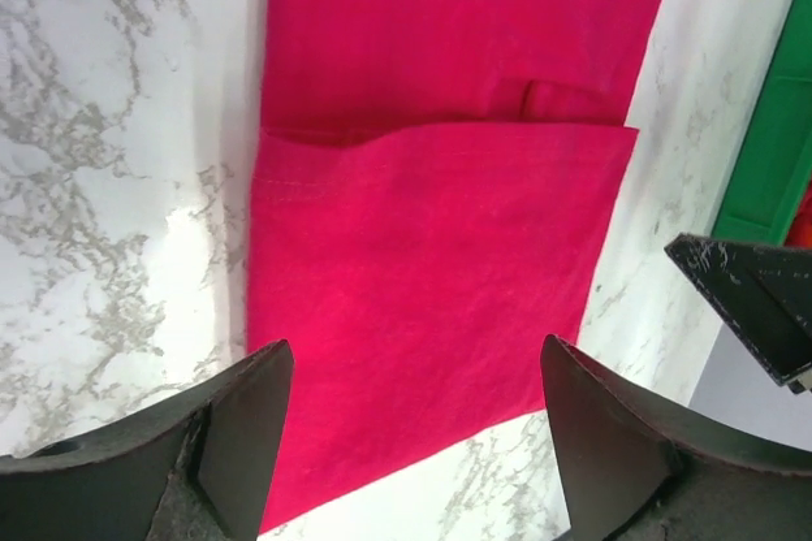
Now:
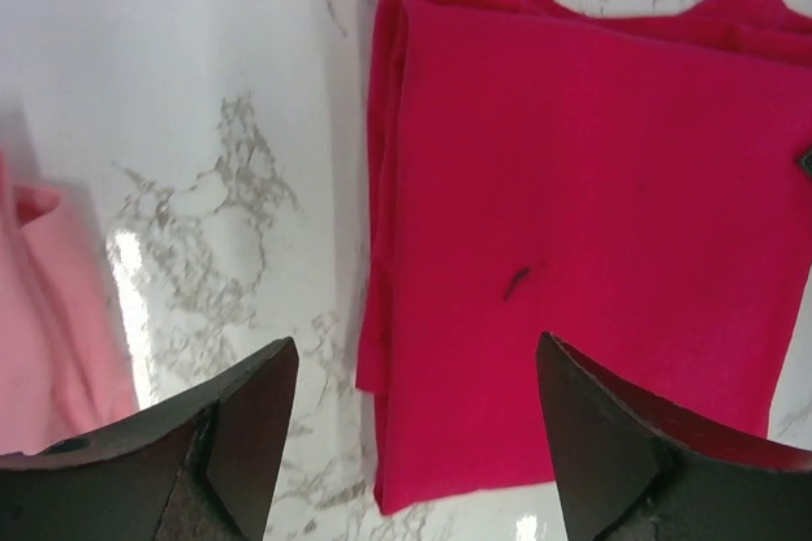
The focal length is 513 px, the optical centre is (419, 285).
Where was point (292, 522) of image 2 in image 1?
hidden
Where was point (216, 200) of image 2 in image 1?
out of view
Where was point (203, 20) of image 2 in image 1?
out of view
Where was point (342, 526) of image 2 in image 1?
hidden
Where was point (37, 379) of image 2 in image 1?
out of view
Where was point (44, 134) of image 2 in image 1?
out of view
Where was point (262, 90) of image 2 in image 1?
out of view
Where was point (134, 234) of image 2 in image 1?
out of view
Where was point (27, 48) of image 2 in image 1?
out of view
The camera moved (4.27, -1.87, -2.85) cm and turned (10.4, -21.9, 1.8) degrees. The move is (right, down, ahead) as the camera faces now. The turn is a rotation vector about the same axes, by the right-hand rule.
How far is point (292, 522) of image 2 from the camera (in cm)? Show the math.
Same point in image 1: hidden, so can't triangulate
Depth by eye ≈ 24.3 cm
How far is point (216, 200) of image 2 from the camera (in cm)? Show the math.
Same point in image 1: out of view, so can't triangulate
Depth by eye ≈ 20.2 cm
